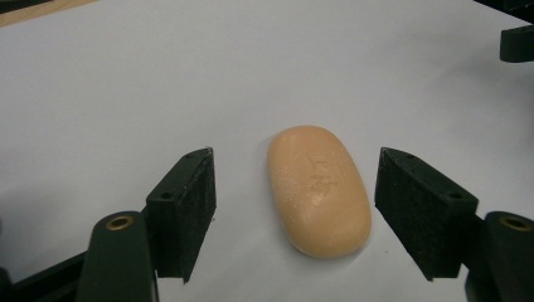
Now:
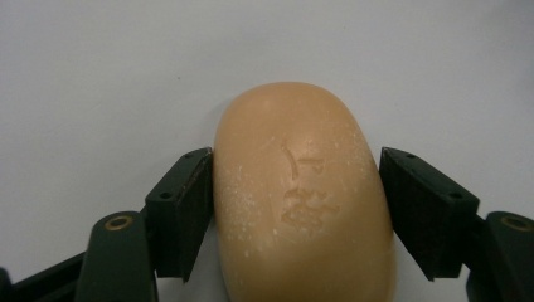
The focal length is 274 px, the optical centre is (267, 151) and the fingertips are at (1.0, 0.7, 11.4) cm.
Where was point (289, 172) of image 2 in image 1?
[311, 168]
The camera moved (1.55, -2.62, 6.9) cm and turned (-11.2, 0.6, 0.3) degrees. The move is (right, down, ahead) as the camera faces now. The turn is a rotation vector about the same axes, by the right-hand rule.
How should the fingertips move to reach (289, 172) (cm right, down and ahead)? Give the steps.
Same point in image 1: (311, 168)
Lens distortion: small
Without the rotation = (311, 168) rotated by (11.2, -0.6, -0.3) degrees = (308, 114)
Parallax in y = 114 - 172 = -58 px
Pixels from centre = 114 - 151 = -37 px
Depth = (focal length * move down - pixels from centre * move ahead) / parallax = (274 * (-2.62) - (-37) * 6.9) / (-58) = (-717.88 - (-255.3)) / (-58) = -462.58 / (-58) = 8.0 cm
Right of the camera = (x - centre x) * depth / focal length = (289 - 267) * 8.0 / 274 = 0.6 cm
Down from the camera = (y - centre y) * depth / focal length = (172 - 151) * 8.0 / 274 = 0.6 cm
Offset = (right, down, depth) - fingertips = (0.6, 0.6, 8.0) - (1.0, 0.7, 11.4) = (-0.4, -0.1, -3.4) cm
Between the fingers? maybe
